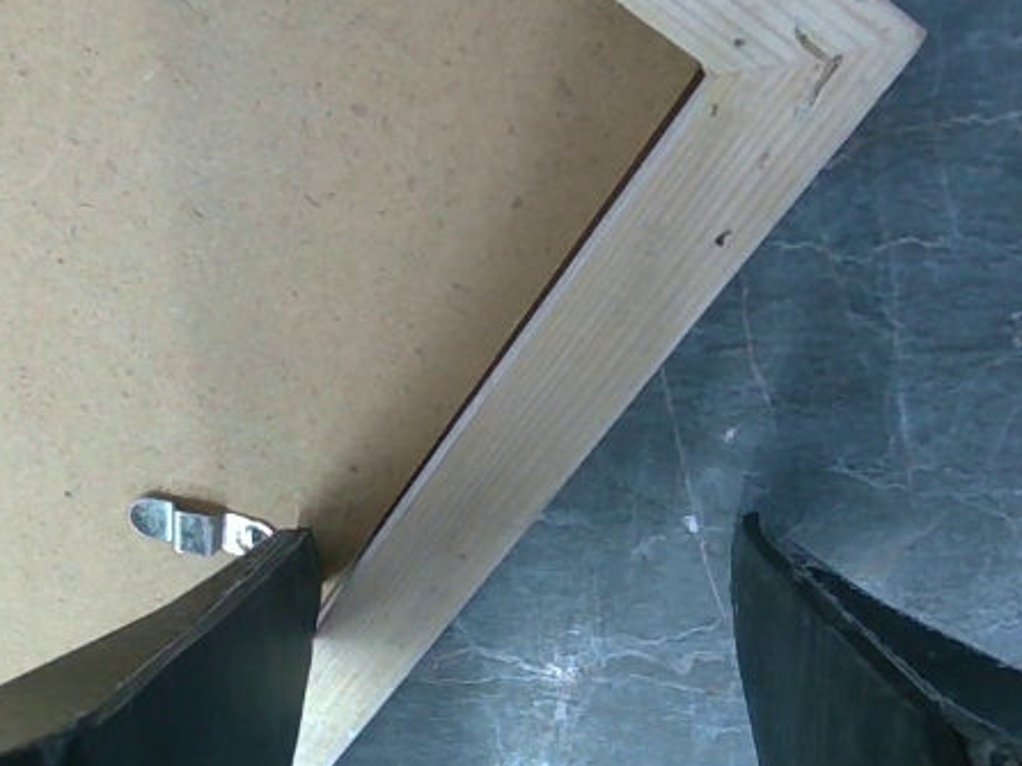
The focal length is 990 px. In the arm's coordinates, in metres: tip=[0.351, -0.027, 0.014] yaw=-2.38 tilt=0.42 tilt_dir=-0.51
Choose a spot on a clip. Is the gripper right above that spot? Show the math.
Clip: pixel (191, 530)
Where the gripper would land: (530, 517)
Gap right in the picture ≈ -0.050 m
Gap up in the picture ≈ 0.001 m
Picture right, in the arm's axes = (cos(yaw), sin(yaw)) = (cos(-2.38), sin(-2.38)) = (-0.724, -0.690)
Picture up, in the arm's axes = (-sin(yaw), cos(yaw)) = (0.690, -0.724)
Move = gap right * picture right + gap up * picture up = -0.050 * (-0.724, -0.690) + 0.001 * (0.690, -0.724) = (0.037, 0.034) m
Goal = tip + move = (0.351, -0.027) + (0.037, 0.034) = (0.388, 0.007) m
Distance to move = sqrt(0.037^2 + 0.034^2) = 0.050 m
Lined up (within 0.02 m)? 0.050 >= 0.02, so no
